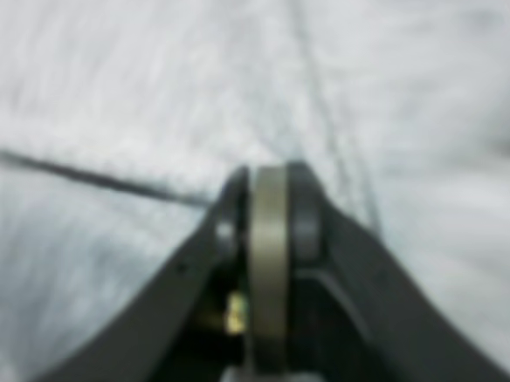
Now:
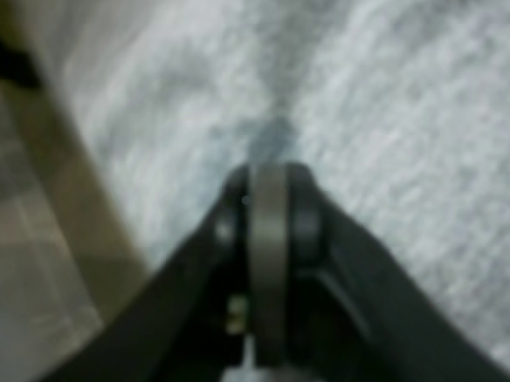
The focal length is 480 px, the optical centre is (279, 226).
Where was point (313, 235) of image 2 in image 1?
on the gripper
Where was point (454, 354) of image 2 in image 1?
on the gripper
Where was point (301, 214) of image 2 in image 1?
on the gripper
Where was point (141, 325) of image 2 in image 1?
on the gripper
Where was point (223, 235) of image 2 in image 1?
on the gripper
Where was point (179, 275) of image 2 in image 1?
on the gripper
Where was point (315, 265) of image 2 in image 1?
on the gripper
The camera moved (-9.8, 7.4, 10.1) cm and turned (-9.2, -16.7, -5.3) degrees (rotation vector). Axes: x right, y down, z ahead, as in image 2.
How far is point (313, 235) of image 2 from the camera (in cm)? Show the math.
Same point in image 1: it moves with the camera, so can't triangulate
Depth ≈ 9.1 cm
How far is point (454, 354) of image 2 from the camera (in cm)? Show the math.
Same point in image 1: it moves with the camera, so can't triangulate
Depth ≈ 6.4 cm
